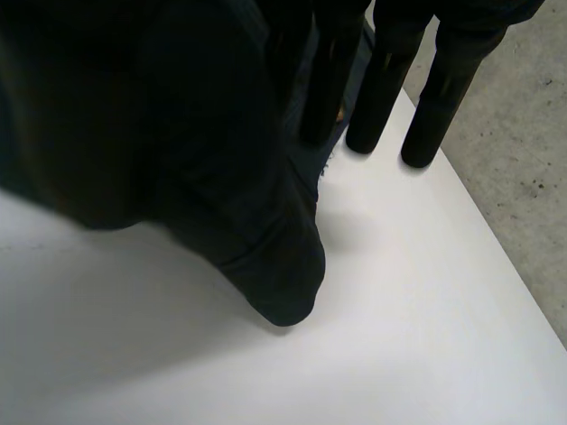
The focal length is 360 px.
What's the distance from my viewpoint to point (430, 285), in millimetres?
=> Around 351 millimetres.
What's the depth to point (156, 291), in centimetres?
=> Somewhere near 21.9 centimetres.
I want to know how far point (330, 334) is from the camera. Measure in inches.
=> 10.6 inches, roughly.
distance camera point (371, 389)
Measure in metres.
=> The camera is 0.265 metres from point (371, 389).
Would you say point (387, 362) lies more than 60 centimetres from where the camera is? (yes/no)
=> No.
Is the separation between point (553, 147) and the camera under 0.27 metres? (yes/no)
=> No.
